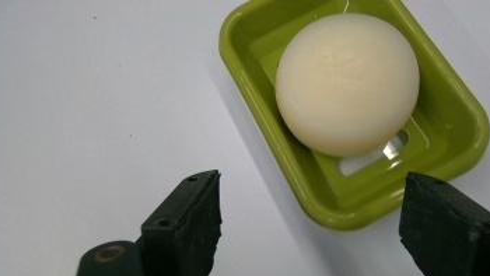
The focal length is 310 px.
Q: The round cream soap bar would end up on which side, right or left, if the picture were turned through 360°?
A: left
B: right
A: B
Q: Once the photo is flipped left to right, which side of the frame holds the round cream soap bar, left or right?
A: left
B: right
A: A
